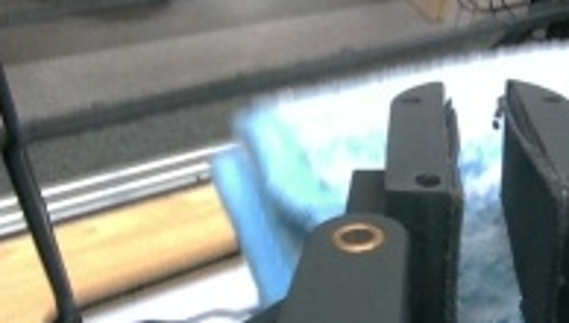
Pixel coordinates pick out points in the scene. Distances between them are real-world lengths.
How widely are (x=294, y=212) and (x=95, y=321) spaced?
1.113ft

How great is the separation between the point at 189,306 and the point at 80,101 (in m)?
1.186

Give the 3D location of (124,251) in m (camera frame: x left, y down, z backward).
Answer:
(0.110, 0.062, -0.490)

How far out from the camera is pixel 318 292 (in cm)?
6.4

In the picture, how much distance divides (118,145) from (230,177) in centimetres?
136.1

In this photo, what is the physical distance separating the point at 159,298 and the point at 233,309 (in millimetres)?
48

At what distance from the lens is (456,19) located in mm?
1838

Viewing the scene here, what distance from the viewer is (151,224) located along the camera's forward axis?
1.669 ft

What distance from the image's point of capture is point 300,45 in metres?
1.737

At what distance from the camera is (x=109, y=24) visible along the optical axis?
5.747ft

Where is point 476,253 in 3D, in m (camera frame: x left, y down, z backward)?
(-0.030, 0.015, -0.098)

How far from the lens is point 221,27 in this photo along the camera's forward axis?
1778 millimetres

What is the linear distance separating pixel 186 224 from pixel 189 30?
4.349 ft

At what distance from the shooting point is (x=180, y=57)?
167.2 cm

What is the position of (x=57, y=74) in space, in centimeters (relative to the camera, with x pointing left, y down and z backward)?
(51.8, -20.7, -159.5)

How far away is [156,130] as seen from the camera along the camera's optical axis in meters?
1.499

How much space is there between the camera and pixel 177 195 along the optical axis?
1.705 feet
